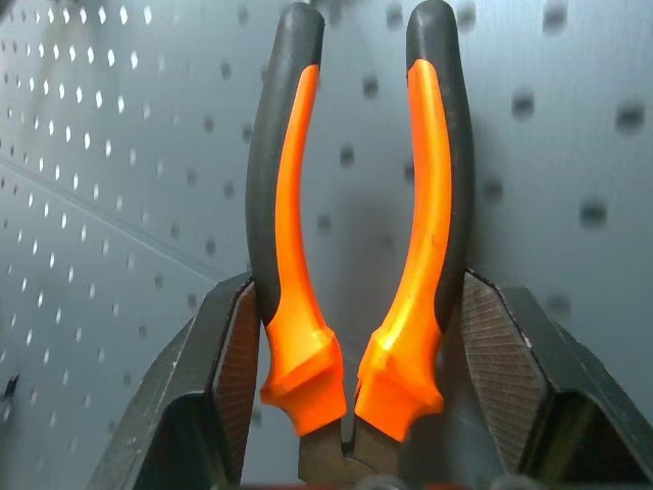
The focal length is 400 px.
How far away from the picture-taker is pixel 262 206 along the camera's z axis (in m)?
0.09

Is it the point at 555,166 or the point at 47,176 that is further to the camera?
the point at 47,176

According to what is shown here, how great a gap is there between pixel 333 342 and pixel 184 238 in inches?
4.02

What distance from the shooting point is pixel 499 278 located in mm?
85

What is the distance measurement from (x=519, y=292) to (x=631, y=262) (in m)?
0.04

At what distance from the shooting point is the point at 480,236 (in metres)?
0.11

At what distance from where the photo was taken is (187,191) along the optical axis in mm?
167

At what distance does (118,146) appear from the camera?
194mm

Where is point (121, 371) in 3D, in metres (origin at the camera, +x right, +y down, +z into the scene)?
(-0.088, 0.055, 0.175)

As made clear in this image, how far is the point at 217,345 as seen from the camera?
68 mm

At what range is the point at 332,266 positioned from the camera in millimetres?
130

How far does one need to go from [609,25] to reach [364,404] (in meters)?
0.11

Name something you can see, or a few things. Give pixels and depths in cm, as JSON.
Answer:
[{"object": "pliers", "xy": [295, 205], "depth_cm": 8.7}]

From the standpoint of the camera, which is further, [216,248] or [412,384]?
[216,248]

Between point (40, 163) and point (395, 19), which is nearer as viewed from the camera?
point (395, 19)

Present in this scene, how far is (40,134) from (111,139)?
0.07 m

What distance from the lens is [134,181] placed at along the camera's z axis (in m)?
0.19

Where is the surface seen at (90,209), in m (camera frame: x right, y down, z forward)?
(-0.117, -0.018, 0.200)
